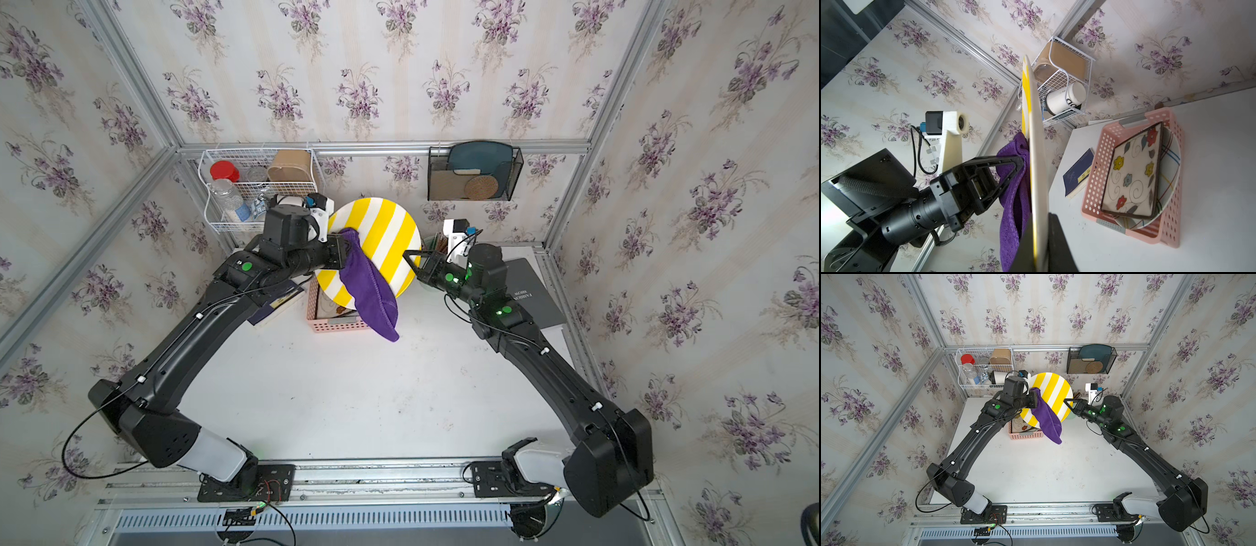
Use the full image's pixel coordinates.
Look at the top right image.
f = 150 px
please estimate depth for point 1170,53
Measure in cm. ~40.1 centimeters.
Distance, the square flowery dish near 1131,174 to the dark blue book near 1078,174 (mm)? ~261 millimeters.
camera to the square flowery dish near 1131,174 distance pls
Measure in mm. ~401 millimeters.
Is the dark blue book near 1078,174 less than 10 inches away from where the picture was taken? No.
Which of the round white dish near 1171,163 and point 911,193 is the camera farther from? The round white dish near 1171,163.
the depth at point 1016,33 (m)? ~0.565 meters.
